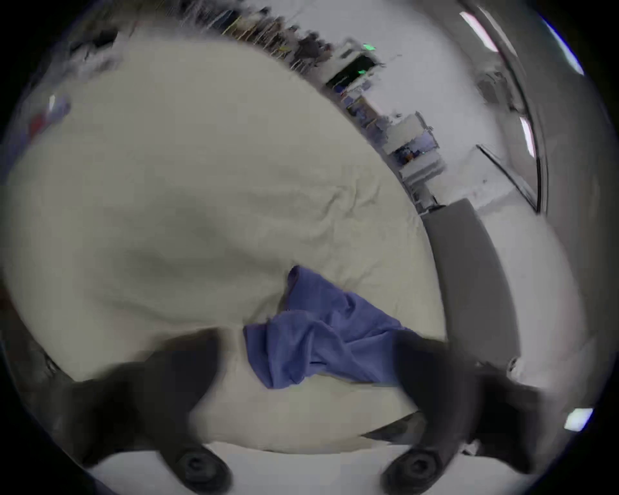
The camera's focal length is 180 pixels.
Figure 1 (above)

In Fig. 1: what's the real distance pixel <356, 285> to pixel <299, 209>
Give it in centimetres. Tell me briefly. Estimated: 17.4 cm.
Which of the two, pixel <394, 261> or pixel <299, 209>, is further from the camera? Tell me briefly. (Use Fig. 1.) Pixel <394, 261> lies farther out.
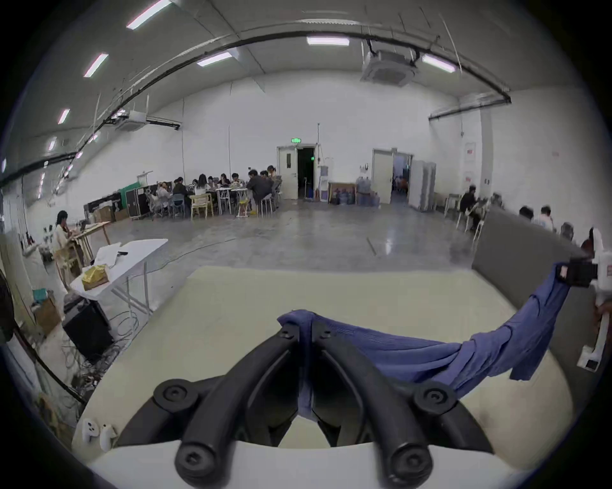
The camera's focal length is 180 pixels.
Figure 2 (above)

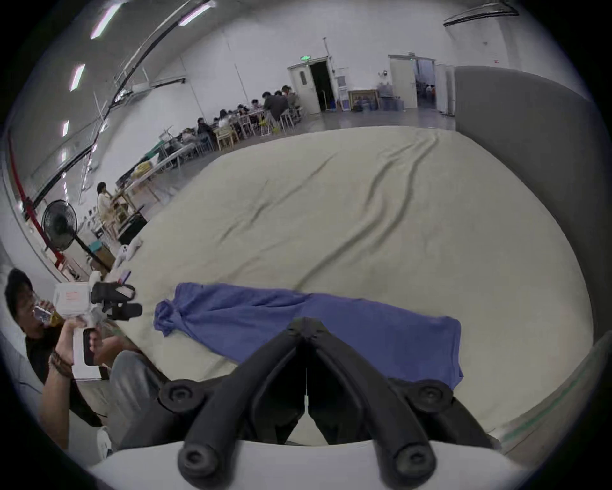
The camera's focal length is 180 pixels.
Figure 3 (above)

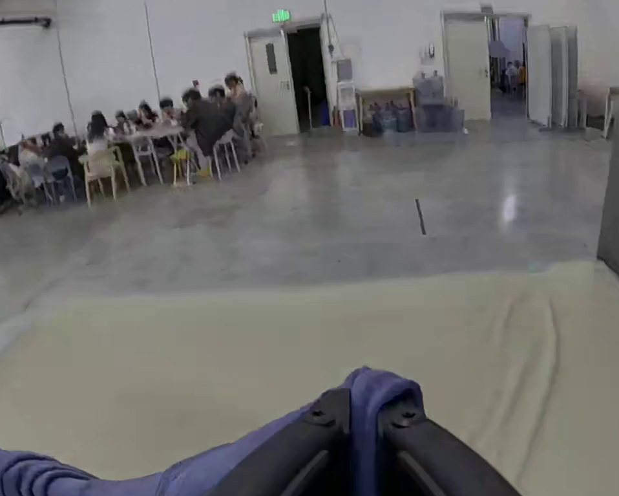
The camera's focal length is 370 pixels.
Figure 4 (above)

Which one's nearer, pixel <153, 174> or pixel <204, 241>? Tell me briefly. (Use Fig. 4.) Should be pixel <204, 241>.
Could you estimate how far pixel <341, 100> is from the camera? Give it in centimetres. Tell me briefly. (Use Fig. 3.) Around 491.6 cm.
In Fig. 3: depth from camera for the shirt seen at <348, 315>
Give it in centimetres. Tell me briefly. Roughly 23.1 cm.
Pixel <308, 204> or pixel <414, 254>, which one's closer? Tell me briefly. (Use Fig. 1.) Pixel <308, 204> is closer to the camera.
